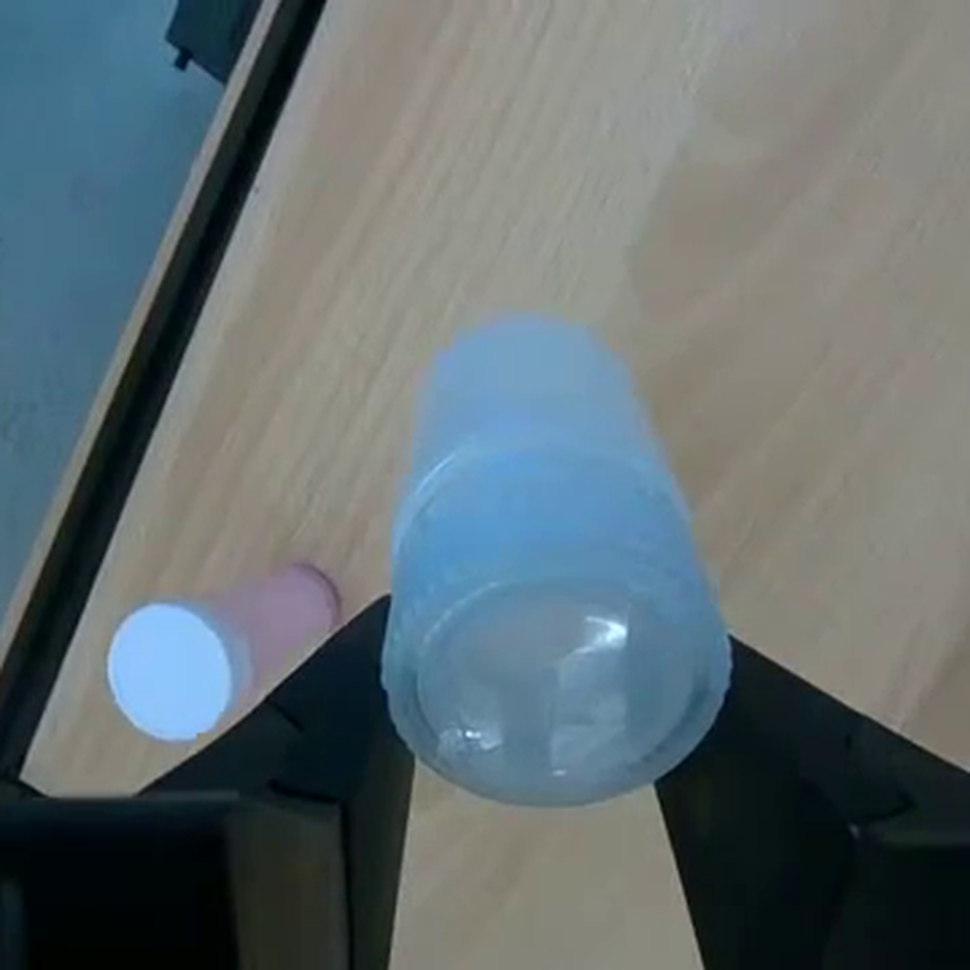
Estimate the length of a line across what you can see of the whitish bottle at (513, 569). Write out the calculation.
True span ≈ 2.9 cm
Edges: (391, 602), (690, 523)
Span in pixels = sqrt((690 - 391)^2 + (602 - 523)^2) = 309 px
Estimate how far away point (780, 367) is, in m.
0.195
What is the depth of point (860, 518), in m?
0.194
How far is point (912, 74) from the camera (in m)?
0.183
